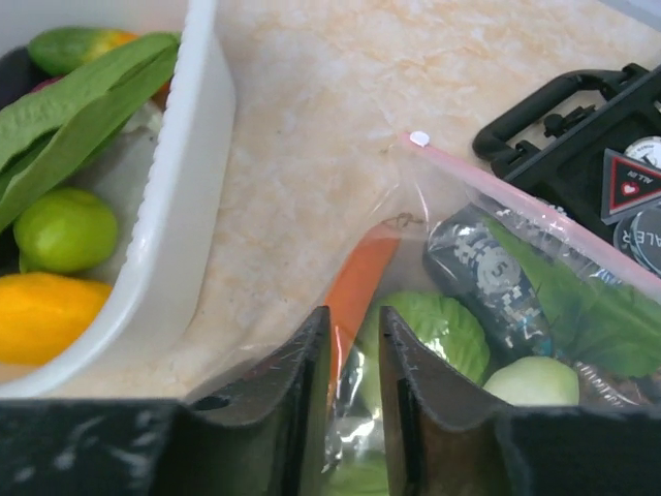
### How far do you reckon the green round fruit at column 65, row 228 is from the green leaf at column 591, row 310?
Approximately 38.2 cm.

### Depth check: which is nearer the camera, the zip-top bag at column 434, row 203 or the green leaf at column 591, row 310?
The green leaf.

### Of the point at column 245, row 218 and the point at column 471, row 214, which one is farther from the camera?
The point at column 245, row 218.

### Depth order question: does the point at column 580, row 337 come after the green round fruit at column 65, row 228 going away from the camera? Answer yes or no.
No.

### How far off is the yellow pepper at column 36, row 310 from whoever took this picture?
Approximately 33.2 cm.

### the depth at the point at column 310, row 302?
Approximately 38.0 cm.

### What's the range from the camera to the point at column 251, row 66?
Approximately 45.3 cm.

